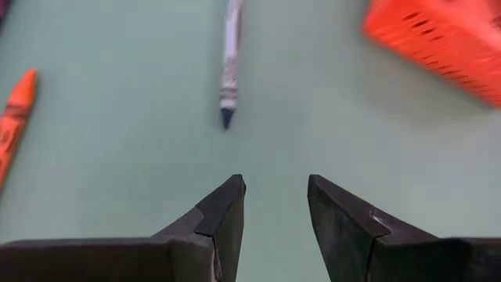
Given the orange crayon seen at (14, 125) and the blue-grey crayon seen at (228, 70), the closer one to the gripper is the blue-grey crayon.
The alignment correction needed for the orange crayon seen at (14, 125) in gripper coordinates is 11.9 cm left and 2.4 cm up.
